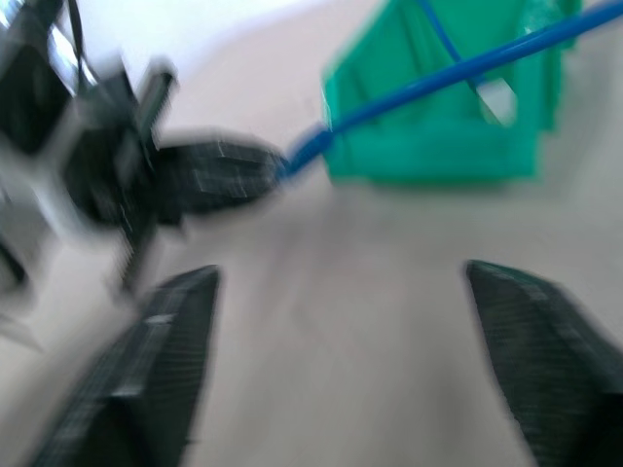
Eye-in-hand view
Query: Work out how far the surface at (117, 186) is from the camera's viewpoint. In centimeters, please. Just the number.
Result: 16.5
Query: Work out how far the surface at (319, 322) is from the camera's viewpoint. In centimeters, please. Just the number.
Result: 19.5
Query: Work out how far the surface at (127, 217) is from the camera's viewpoint. In centimeters, please. Just the number.
Result: 17.0
Query: Work out how far the surface at (153, 129) is from the camera's viewpoint. In centimeters, please. Just the number.
Result: 17.4
Query: Work out how far the surface at (87, 171) is from the camera's viewpoint. In centimeters, please. Just the number.
Result: 16.1
Query: Work out how far the surface at (208, 289) is from the camera's viewpoint. In centimeters, please. Just the number.
Result: 9.2
